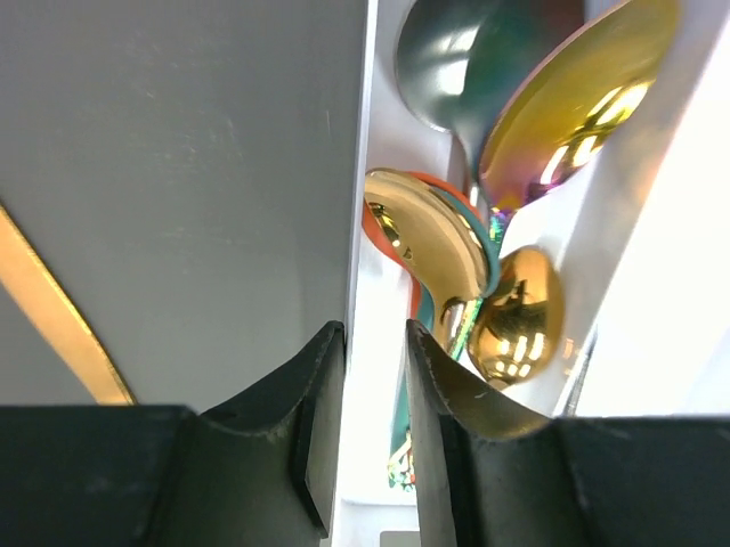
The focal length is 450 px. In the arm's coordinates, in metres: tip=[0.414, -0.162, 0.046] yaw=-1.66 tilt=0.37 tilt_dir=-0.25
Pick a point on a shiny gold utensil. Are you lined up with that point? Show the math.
Shiny gold utensil: at (594, 80)
Going straight down, the gripper lands at: (370, 293)
Offset right in the picture ~ 0.056 m
Offset up in the picture ~ 0.077 m
Picture right, in the arm's axes = (cos(yaw), sin(yaw)) = (cos(-1.66), sin(-1.66)) = (-0.089, -0.996)
Picture up, in the arm's axes = (-sin(yaw), cos(yaw)) = (0.996, -0.089)
Move = offset right * picture right + offset up * picture up = 0.056 * (-0.089, -0.996) + 0.077 * (0.996, -0.089) = (0.072, -0.063) m
Goal = tip + move = (0.414, -0.162) + (0.072, -0.063) = (0.486, -0.225) m
Distance to move = sqrt(0.072**2 + (-0.063)**2) = 0.096 m
Lined up (within 0.02 m)? 0.096 >= 0.02, so no
